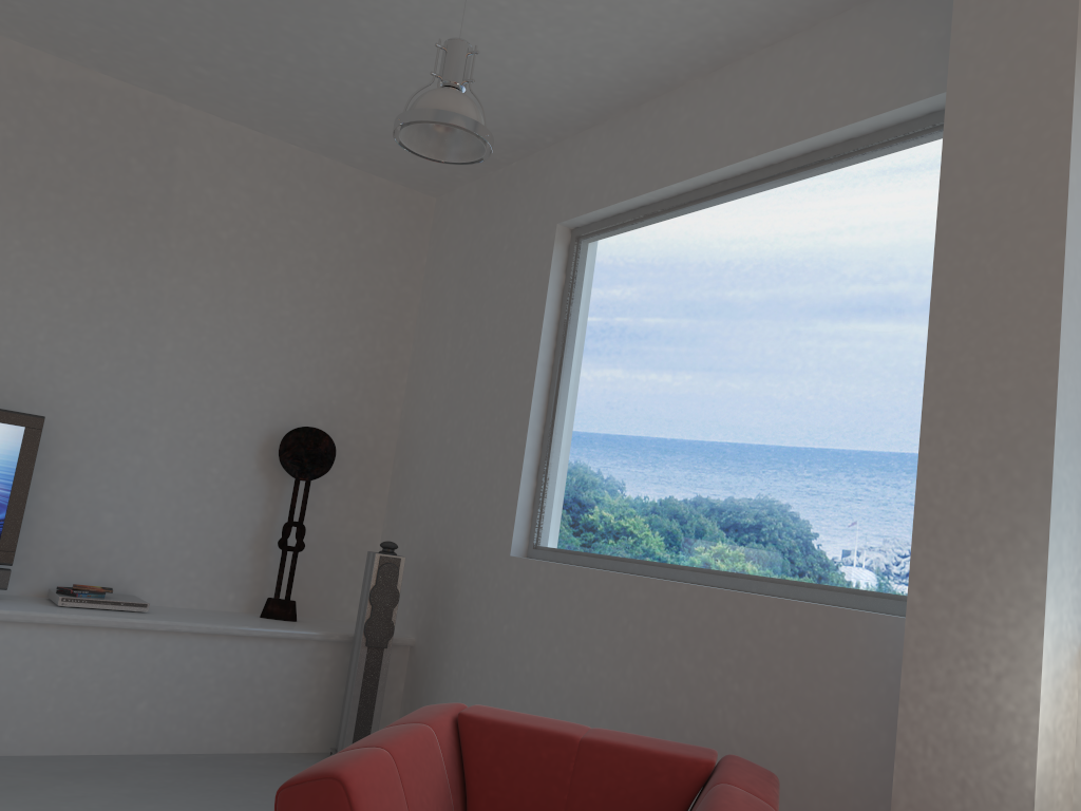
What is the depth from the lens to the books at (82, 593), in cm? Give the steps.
Edges: (56, 591), (105, 595)
True size across the view ≈ 25.2 cm
Size in pixels = √((105 − 56)² + (595 − 591)²) = 49 px
Focal length ≈ 940 px
Distance = focal length × true size ÷ size in pixels = 940 × 25.2 ÷ 49 = 483.4 cm
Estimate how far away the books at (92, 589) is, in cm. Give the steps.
Edges: (71, 587), (113, 591)
True size across the view ≈ 22.0 cm
Size in pixels = √((113 − 71)² + (591 − 587)²) = 42 px
Distance = focal length × true size ÷ size in pixels = 940 × 22.0 ÷ 42 = 492.4 cm
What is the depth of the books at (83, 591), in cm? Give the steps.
Edges: (56, 590), (111, 591)
True size across the view ≈ 28.5 cm
Size in pixels = √((111 − 56)² + (591 − 590)²) = 55 px
Distance = focal length × true size ÷ size in pixels = 940 × 28.5 ÷ 55 = 487.1 cm
